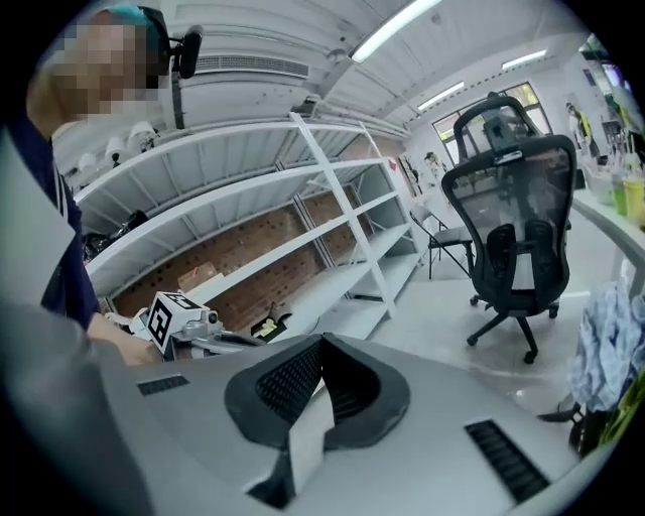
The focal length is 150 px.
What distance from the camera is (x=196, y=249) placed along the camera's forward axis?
103.9cm

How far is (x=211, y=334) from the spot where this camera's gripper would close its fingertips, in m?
0.19

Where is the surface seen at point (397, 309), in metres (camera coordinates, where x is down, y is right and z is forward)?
(0.493, 0.704, 1.332)

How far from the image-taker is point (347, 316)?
1.36m

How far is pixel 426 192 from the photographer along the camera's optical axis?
9.478 feet

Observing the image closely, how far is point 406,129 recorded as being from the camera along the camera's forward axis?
3423 millimetres

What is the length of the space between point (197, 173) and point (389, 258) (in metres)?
2.32

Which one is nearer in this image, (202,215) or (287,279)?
(202,215)

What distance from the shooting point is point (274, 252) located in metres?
0.78

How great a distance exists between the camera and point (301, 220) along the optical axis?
155.2cm

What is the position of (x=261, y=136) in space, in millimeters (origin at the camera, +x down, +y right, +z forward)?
(-899, -459, 901)

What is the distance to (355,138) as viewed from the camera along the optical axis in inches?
61.56

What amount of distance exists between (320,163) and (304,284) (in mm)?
1070

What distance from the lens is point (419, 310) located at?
1.16 metres

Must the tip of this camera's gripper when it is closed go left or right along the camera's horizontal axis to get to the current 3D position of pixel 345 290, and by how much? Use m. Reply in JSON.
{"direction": "right", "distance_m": 0.152}

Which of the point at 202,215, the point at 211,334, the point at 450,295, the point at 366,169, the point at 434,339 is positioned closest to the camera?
the point at 211,334

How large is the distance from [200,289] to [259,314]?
30.00 inches

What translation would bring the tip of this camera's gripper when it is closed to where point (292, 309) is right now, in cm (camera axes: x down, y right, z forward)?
(30.9, -21.1, 92.1)

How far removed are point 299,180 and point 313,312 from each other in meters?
0.98

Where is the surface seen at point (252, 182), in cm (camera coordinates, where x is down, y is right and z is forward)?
(-41.4, -39.1, 74.0)

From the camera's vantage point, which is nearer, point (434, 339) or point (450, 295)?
point (434, 339)

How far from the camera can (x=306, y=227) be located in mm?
1570

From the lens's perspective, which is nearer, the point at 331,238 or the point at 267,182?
the point at 267,182

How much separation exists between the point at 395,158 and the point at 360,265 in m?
3.58

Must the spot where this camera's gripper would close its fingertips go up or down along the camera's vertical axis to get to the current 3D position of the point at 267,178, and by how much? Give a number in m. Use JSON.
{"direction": "up", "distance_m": 0.510}

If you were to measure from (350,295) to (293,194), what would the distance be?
126.8 cm

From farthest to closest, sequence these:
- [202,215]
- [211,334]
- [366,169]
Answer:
1. [366,169]
2. [202,215]
3. [211,334]
